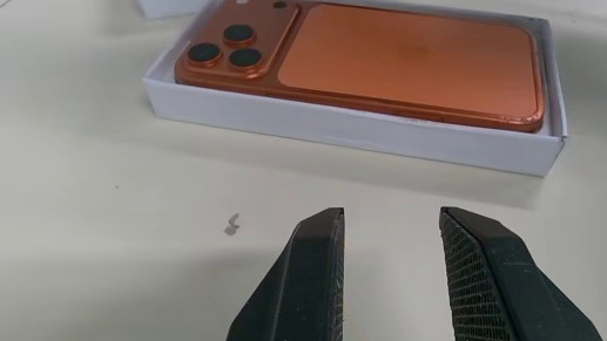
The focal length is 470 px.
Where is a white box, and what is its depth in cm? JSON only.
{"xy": [517, 151], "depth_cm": 17.8}
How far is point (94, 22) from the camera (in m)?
0.257
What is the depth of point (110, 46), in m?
0.241
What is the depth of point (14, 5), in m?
0.268
